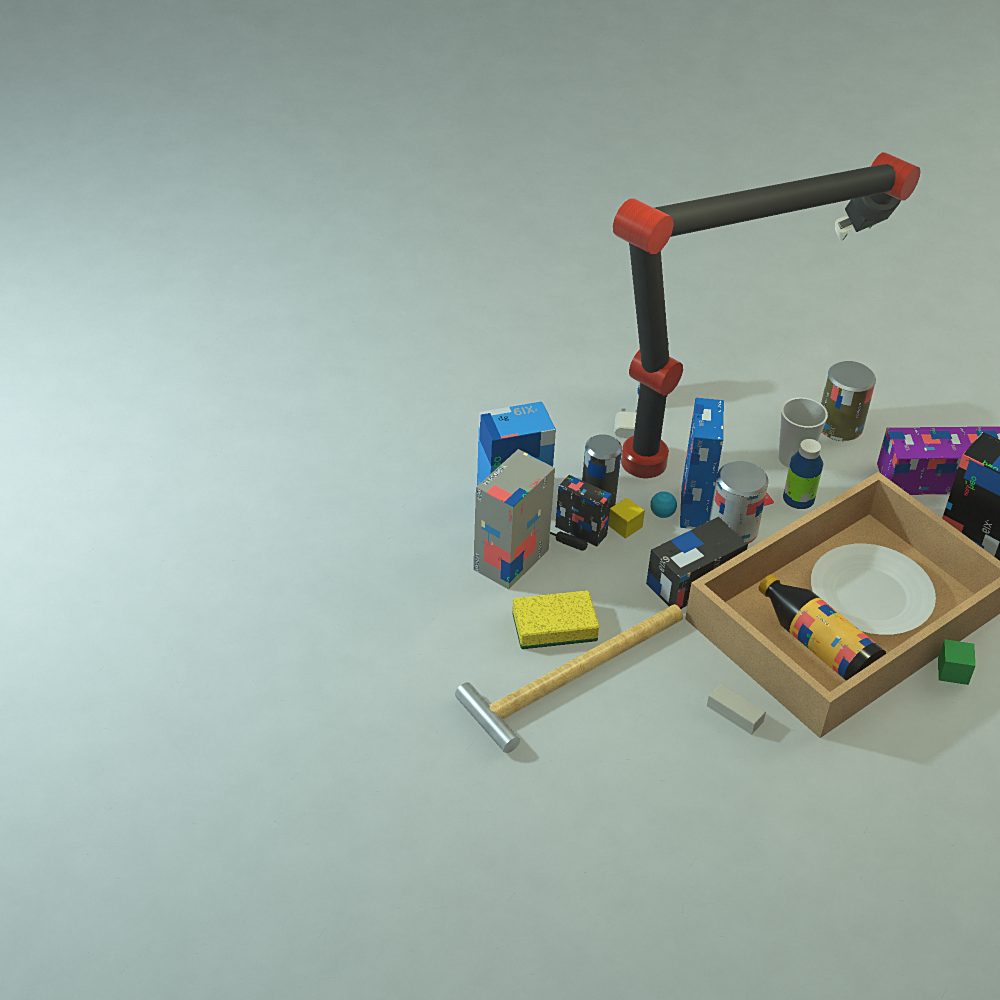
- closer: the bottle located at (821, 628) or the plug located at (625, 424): the bottle
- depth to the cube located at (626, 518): 230 centimeters
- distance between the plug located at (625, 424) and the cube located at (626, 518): 23 centimeters
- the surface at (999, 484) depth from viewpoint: 222 centimeters
